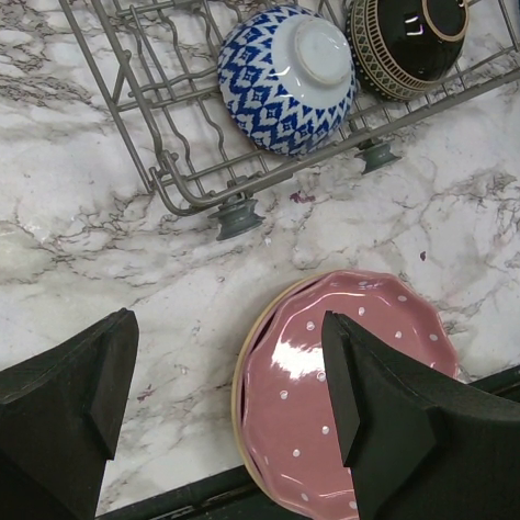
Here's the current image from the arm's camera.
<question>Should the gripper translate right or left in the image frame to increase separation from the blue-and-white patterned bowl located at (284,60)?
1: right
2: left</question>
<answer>2</answer>
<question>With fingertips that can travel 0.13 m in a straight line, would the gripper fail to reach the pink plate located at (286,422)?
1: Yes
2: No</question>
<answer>1</answer>
